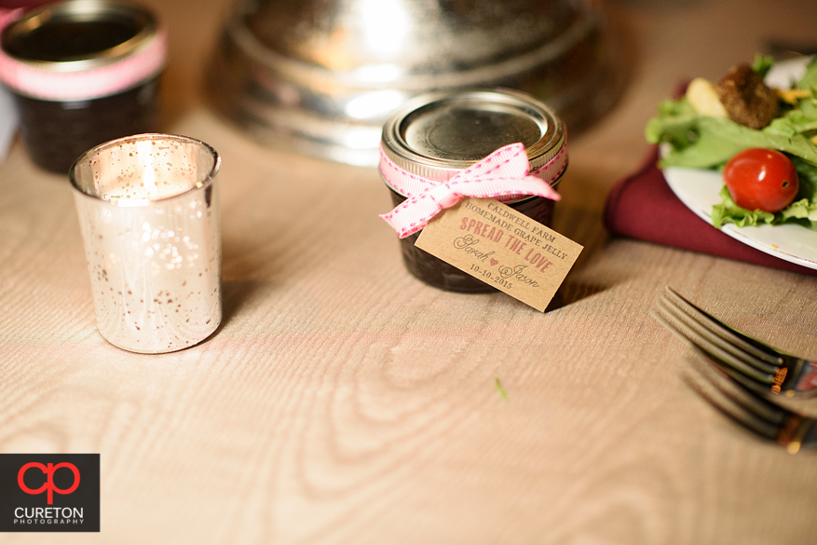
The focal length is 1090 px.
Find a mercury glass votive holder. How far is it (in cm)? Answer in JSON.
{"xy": [151, 238], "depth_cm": 34.7}
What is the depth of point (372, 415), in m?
0.352
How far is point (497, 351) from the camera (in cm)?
37.7
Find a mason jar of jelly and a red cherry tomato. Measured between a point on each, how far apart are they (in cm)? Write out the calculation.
Mason jar of jelly: at (462, 145), depth ≈ 38.8 cm
Red cherry tomato: at (761, 179), depth ≈ 39.3 cm
Offset in the image plane ≈ 10.8 cm
Depth offset = 39.3 - 38.8 = 0.5 cm
Total distance = √(offset in the image plane² + depth offset²) = √(10.8² + 0.5²) = 10.8 cm
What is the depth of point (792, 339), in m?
0.380
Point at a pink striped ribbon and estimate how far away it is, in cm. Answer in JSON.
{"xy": [468, 183], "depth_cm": 36.5}
